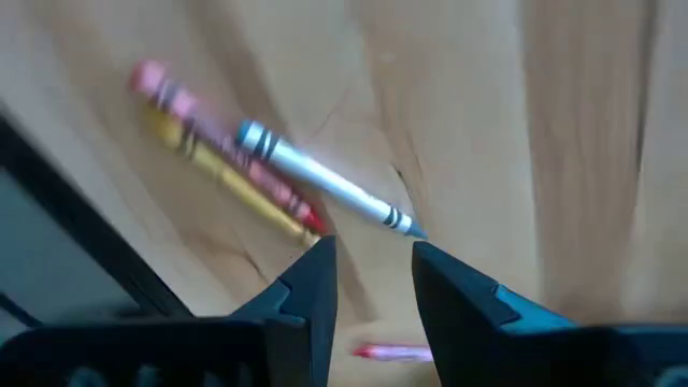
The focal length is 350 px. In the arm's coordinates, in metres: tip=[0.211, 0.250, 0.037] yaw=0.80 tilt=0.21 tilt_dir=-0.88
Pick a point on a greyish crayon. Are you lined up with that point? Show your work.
Greyish crayon: pixel (324, 186)
Going straight down, the gripper lands at: (378, 179)
Offset right in the image ≈ -0.022 m
Offset up in the image ≈ -0.002 m
Image right, in the arm's axes = (cos(yaw), sin(yaw)) = (cos(0.80), sin(0.80)) = (0.697, 0.717)
Image up, in the arm's axes = (-sin(yaw), cos(yaw)) = (-0.717, 0.697)
Move = offset right × image right + offset up × image up = -0.022 × (0.697, 0.717) + (-0.002) × (-0.717, 0.697) = (-0.014, -0.017) m
New position = tip + move = (0.211, 0.250) + (-0.014, -0.017) = (0.197, 0.233) m
Distance to move = √((-0.014)² + (-0.017)²) = 0.022 m
Lined up (within 0.02 m)? 0.022 ≥ 0.02, so no
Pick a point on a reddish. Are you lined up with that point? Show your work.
Reddish: pixel (231, 152)
Going straight down, the gripper lands at: (378, 179)
Offset right in the image ≈ -0.058 m
Offset up in the image ≈ 0.014 m
Image right, in the arm's axes = (cos(yaw), sin(yaw)) = (cos(0.80), sin(0.80)) = (0.697, 0.717)
Image up, in the arm's axes = (-sin(yaw), cos(yaw)) = (-0.717, 0.697)
Move = offset right × image right + offset up × image up = -0.058 × (0.697, 0.717) + 0.014 × (-0.717, 0.697) = (-0.050, -0.032) m
New position = tip + move = (0.211, 0.250) + (-0.050, -0.032) = (0.161, 0.218) m
Distance to move = √((-0.050)² + (-0.032)²) = 0.059 m
Lined up (within 0.02 m)? 0.059 ≥ 0.02, so no
